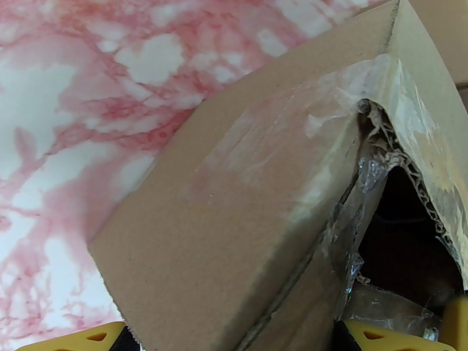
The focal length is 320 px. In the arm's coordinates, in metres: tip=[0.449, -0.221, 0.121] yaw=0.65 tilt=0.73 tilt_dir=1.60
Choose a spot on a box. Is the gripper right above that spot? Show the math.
Box: at (447, 6)
Going straight down, the gripper lands at: (215, 328)
Offset right in the picture: about 0.212 m
Offset up in the picture: about 0.209 m
Picture right, in the arm's axes = (cos(yaw), sin(yaw)) = (cos(0.65), sin(0.65)) = (0.796, 0.605)
Picture up, in the arm's axes = (-sin(yaw), cos(yaw)) = (-0.605, 0.796)
Move = offset right * picture right + offset up * picture up = 0.212 * (0.796, 0.605) + 0.209 * (-0.605, 0.796) = (0.042, 0.295) m
Goal = tip + move = (0.449, -0.221) + (0.042, 0.295) = (0.491, 0.074) m
Length of the move = sqrt(0.042^2 + 0.295^2) = 0.298 m
Lined up (within 0.02 m)? 0.298 >= 0.02, so no
